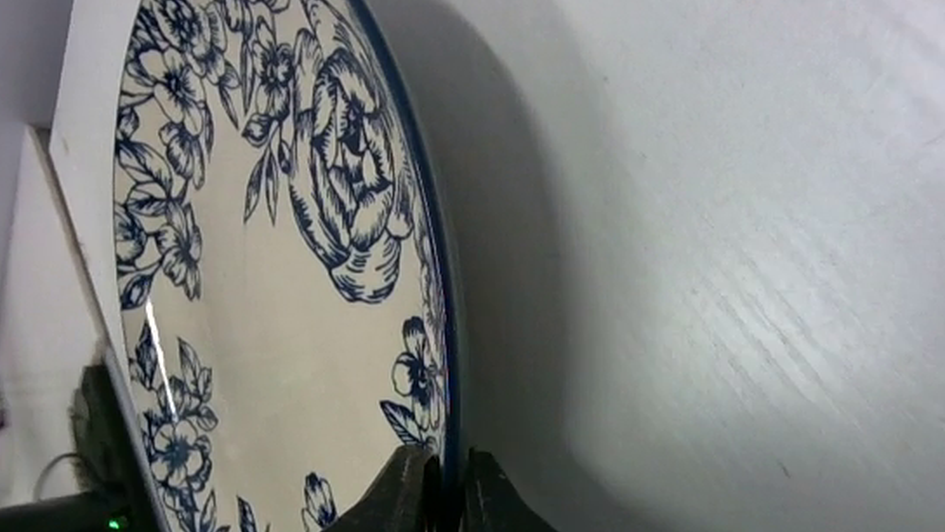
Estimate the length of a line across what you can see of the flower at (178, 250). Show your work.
Physical size ≈ 3.0 cm
Edge pixels: (178, 207), (178, 285)
Apparent size = 285 − 207 = 78 px
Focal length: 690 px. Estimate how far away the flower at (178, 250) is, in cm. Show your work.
Distance from the camera = focal length × physical size / apparent size = 690 × 3.0 / 78 = 26.5 cm
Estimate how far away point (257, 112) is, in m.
0.200
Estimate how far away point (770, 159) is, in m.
0.095
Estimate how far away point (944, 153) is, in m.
0.080
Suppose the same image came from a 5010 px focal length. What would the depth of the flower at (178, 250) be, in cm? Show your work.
Distance from the camera = focal length × physical size / apparent size = 5010 × 3.0 / 78 = 192.7 cm
